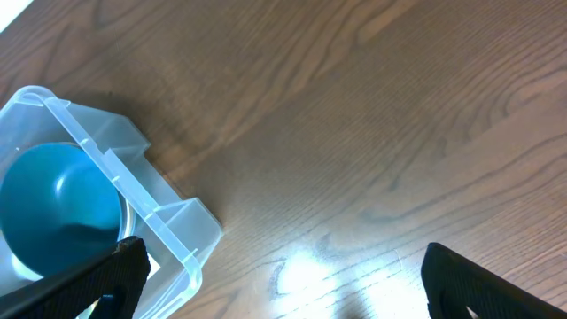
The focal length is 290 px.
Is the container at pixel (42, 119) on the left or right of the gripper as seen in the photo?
Left
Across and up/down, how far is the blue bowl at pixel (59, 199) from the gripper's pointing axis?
12.5 inches left, then 5.9 inches down
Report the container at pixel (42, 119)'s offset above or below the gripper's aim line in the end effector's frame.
0.9 inches down
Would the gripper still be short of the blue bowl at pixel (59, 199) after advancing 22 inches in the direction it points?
Nope
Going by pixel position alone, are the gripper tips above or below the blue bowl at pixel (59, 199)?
Below
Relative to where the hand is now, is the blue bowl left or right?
Left
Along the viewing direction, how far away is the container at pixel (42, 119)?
12.8 inches
